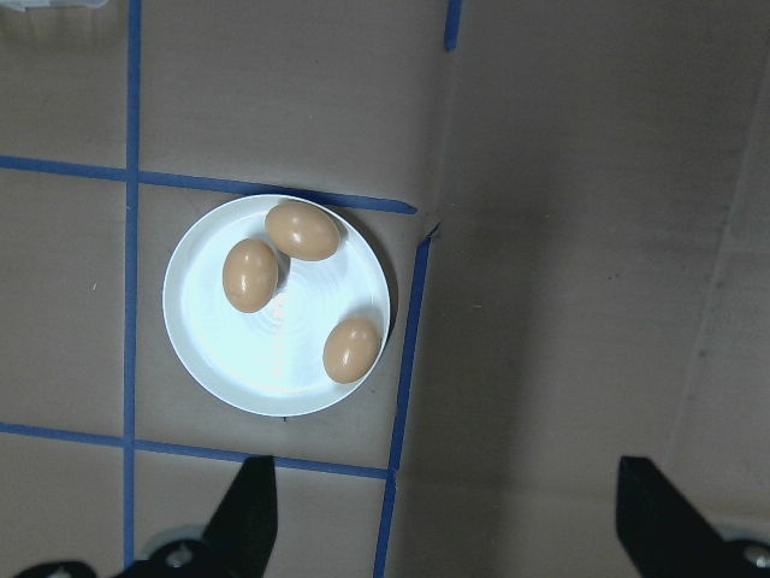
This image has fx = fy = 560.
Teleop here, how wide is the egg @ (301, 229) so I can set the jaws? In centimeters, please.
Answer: 6
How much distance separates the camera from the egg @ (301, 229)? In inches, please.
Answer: 16
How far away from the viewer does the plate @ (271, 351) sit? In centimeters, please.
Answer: 47
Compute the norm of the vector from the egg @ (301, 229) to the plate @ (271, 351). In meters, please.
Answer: 0.12
